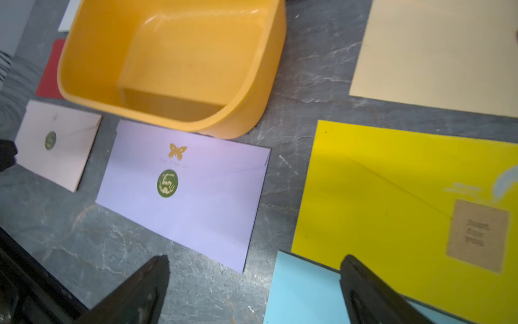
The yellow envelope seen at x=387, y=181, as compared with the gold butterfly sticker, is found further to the right in the image.
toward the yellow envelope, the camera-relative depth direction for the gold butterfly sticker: closer
